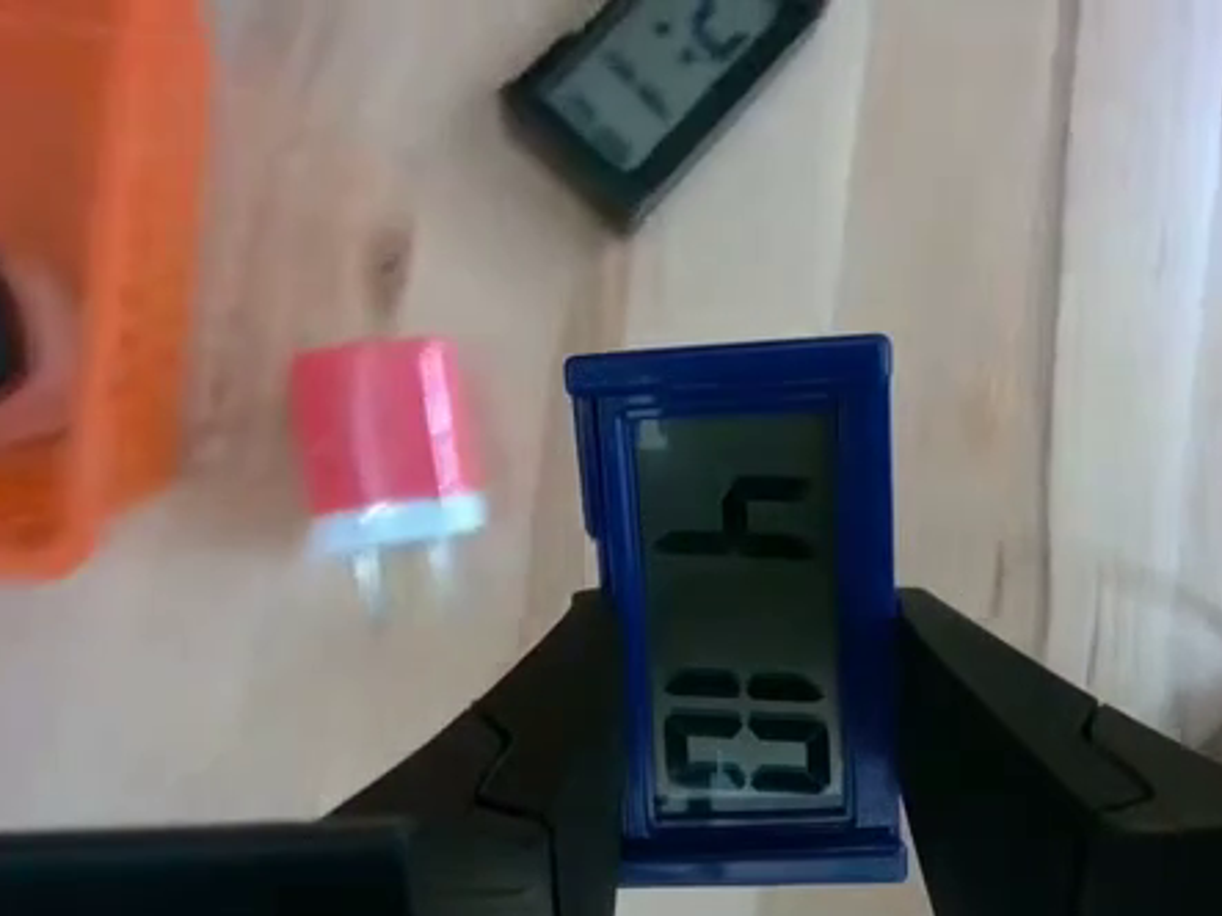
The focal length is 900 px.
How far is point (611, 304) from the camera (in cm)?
19.5
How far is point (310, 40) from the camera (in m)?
0.19
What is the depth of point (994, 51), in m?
0.21
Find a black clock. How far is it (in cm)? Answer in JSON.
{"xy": [660, 92], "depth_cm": 18.4}
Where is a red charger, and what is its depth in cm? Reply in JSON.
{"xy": [384, 445], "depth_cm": 16.0}
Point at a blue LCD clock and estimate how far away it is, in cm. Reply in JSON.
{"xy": [737, 591], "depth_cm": 10.4}
